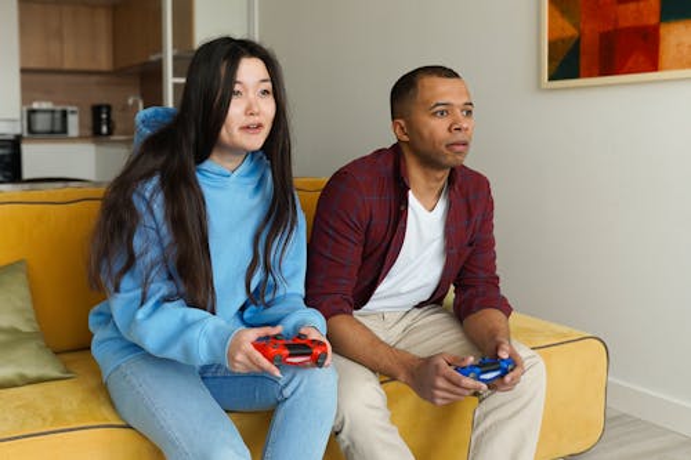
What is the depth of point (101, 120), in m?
6.566
